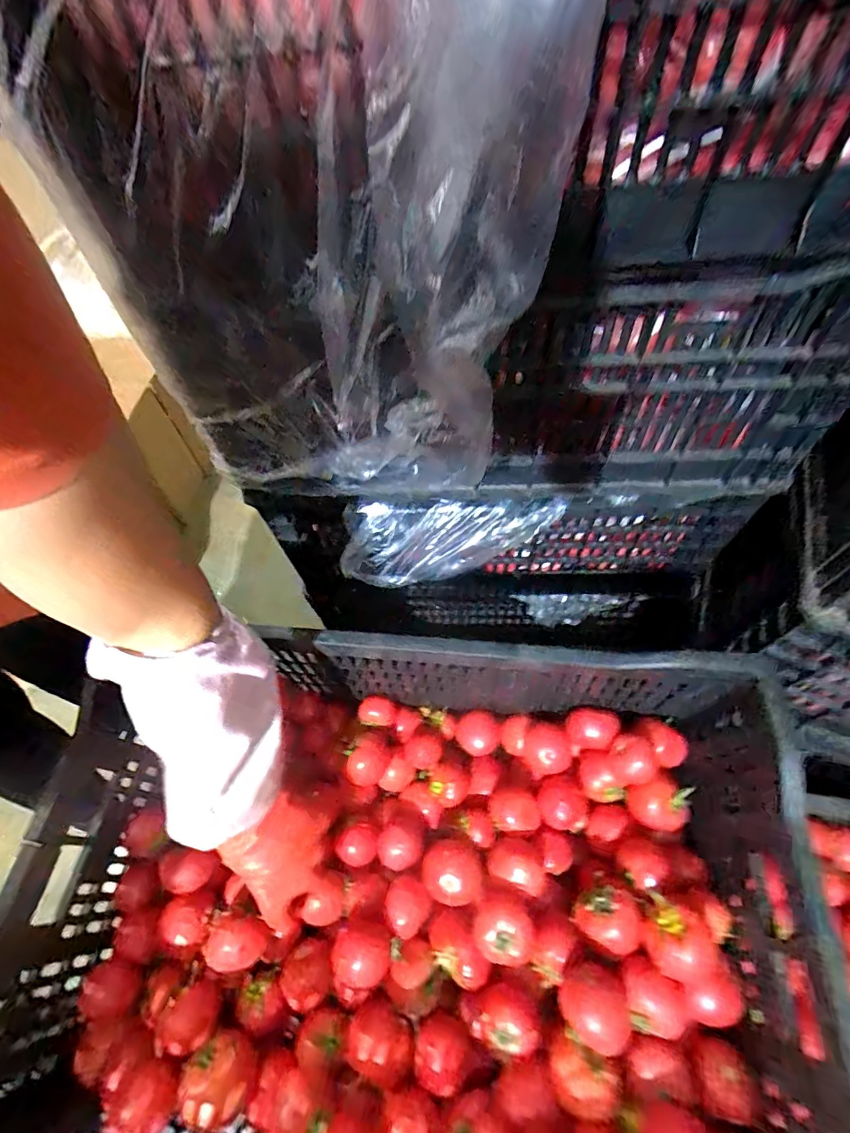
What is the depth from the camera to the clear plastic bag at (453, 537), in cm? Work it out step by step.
Edges: (344, 521), (563, 516)
Real size across the view ≈ 26.2 cm
Apparent size = √((563 − 344)² + (521 − 516)²) = 219 px
Focal length ≈ 460 px
Depth = focal length × real size ÷ apparent size = 460 × 26.2 ÷ 219 = 55.0 cm
